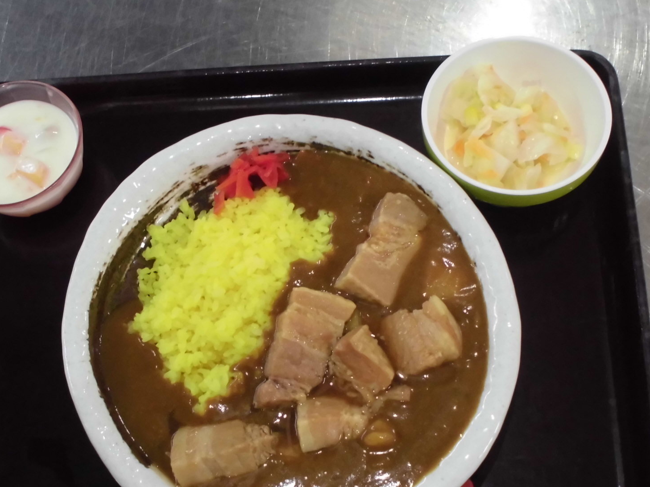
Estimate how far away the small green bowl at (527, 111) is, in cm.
56.7
